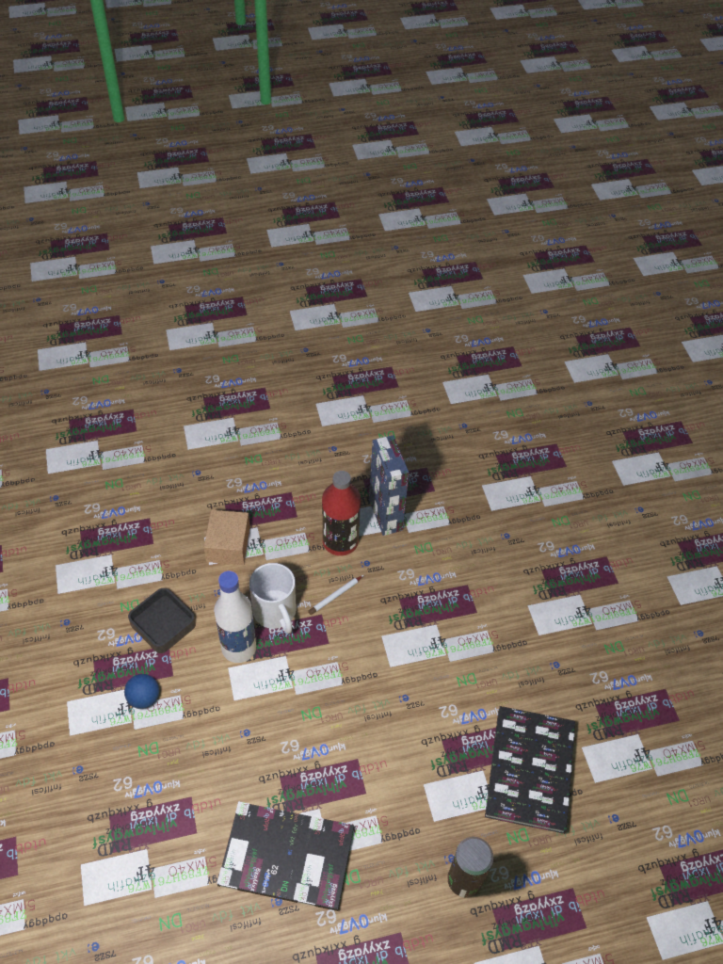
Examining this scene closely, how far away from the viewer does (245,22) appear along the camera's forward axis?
2.88 m

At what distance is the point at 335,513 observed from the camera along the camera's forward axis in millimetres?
1763

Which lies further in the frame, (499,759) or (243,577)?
(243,577)

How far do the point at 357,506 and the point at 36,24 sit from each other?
1.93 meters

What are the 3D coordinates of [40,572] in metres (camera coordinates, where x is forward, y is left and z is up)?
(1.836, 0.577, -0.163)

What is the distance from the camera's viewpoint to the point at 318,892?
4.984ft

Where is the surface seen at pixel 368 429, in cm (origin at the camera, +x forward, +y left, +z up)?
(204.7, -1.4, 10.5)

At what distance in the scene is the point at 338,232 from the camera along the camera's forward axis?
238.6 centimetres

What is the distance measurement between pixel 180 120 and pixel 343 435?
1100 millimetres

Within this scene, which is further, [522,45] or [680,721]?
[522,45]

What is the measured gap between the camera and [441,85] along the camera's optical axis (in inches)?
107.75

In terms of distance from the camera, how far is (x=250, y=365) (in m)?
2.14

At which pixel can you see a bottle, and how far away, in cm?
(234,620), 162.8 cm

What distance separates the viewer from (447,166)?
253.9 centimetres

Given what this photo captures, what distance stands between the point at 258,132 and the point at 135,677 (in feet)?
5.00

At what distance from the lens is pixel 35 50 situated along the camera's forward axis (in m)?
2.78

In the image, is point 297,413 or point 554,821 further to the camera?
point 297,413

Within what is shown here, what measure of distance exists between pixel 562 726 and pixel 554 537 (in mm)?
379
